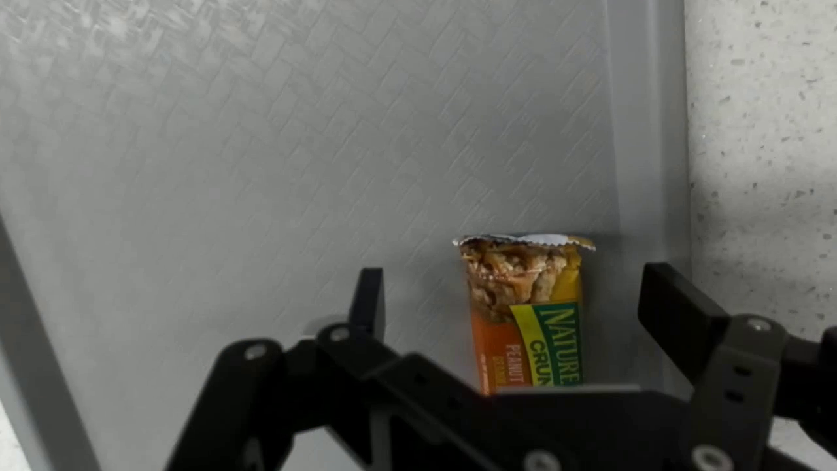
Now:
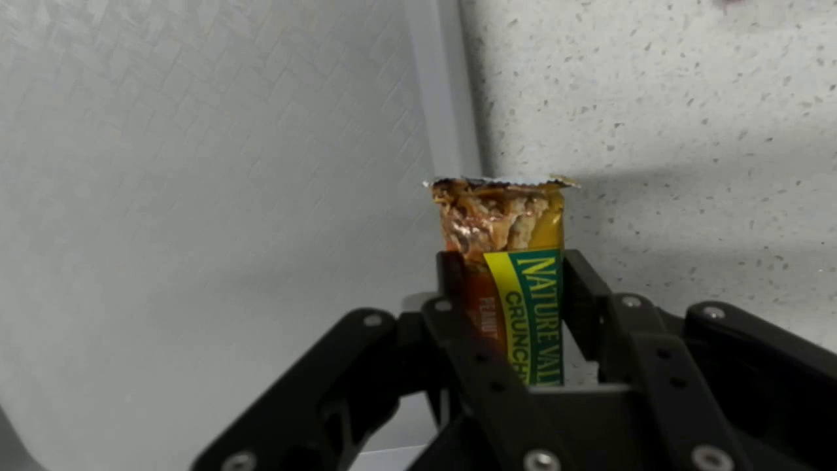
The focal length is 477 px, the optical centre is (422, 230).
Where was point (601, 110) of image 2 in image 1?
[820, 194]
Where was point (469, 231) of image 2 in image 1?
moved
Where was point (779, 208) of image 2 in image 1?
out of view
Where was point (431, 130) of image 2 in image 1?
[624, 211]
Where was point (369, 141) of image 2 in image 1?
[551, 221]
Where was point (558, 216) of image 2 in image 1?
moved
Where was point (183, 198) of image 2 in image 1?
[338, 275]
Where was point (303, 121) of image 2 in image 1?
[481, 198]
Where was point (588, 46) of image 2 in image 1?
[811, 124]
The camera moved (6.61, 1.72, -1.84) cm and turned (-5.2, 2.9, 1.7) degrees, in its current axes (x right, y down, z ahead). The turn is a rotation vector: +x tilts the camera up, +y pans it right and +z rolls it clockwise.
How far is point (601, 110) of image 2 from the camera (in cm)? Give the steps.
Same point in image 1: (820, 194)
Lens distortion: small
With the camera's turn undone = (820, 194) rotated by (5.2, -2.9, -1.7) degrees = (783, 141)
Shift in x = 783 - 601 = 182 px
Pixels from centre = 783 - 422 = 361 px
Depth = (focal length * move right - pixels from centre * move ahead) / shift = (477 * 6.61 - 361 * (-1.84)) / 182 = (3152.97 - (-664.24)) / 182 = 3817.21 / 182 = 21.0 cm
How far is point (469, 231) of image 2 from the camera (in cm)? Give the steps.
Same point in image 1: it moved, so can't triangulate
Depth ~ 15.4 cm
